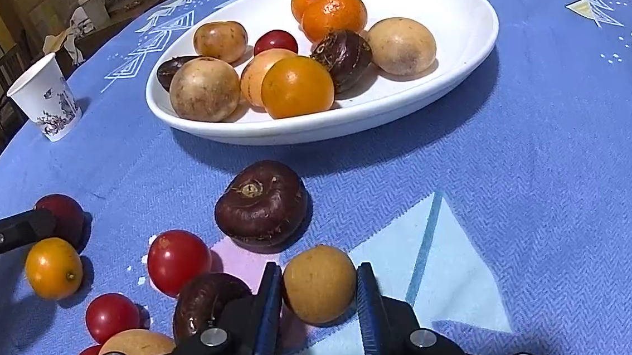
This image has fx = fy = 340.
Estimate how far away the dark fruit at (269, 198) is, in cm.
14.9
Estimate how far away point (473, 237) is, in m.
0.133
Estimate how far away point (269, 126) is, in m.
0.146
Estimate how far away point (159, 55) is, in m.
0.363
